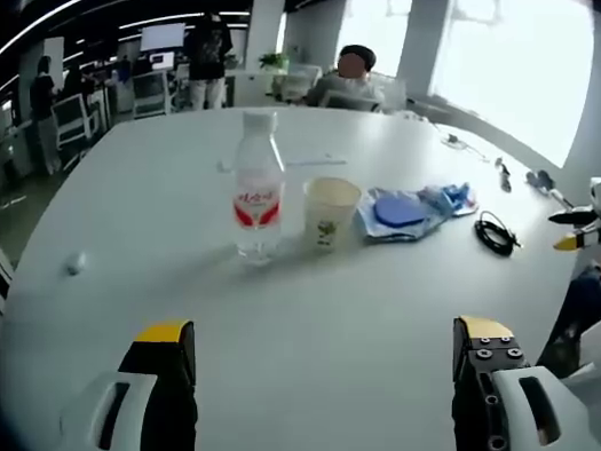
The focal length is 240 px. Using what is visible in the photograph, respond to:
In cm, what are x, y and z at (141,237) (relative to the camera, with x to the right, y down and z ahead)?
(-23.6, 1.9, 30.4)

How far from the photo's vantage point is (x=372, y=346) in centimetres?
22.1

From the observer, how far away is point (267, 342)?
217 millimetres

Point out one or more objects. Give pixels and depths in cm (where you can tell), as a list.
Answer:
- paper cup (331, 213): 27.7 cm
- coiled black cable (496, 234)
- white table (305, 327): 23.5 cm
- blue disc (397, 213): 39.2 cm
- small white scrap (72, 264)
- blue-and-pink packet (451, 195): 44.8 cm

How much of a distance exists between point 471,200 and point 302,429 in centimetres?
58.5

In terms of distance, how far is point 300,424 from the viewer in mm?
156

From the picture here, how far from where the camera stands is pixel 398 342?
22.4cm

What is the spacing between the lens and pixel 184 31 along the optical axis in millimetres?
2105

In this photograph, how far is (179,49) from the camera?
2.274 meters

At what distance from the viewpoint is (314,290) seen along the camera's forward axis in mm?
275

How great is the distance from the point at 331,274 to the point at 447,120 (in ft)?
8.246

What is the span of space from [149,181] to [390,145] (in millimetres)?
706

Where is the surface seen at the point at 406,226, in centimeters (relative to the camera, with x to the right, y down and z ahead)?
(17.9, 0.1, 38.1)

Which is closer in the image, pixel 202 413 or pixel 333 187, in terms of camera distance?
pixel 202 413

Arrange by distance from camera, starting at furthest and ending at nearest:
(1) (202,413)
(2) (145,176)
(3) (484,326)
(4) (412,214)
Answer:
(2) (145,176) → (4) (412,214) → (1) (202,413) → (3) (484,326)

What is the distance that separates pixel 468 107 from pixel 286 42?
4462 mm

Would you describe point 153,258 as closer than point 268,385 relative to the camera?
No

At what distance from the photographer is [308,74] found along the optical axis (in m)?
1.874
